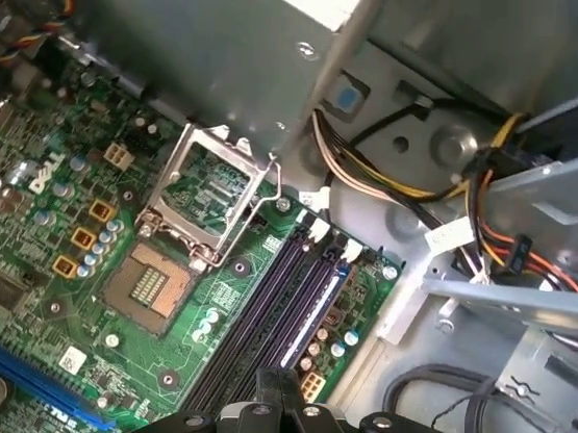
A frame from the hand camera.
**Question:** What does the open processor socket measure across (cm)? Say it as you would aloud.
**Answer:** four centimetres

**Question:** Tell me the distance between the open processor socket near [159, 282] and the green motherboard near [41, 261]. (Unit: cm) Say it as you would aloud.
**Answer:** seven centimetres

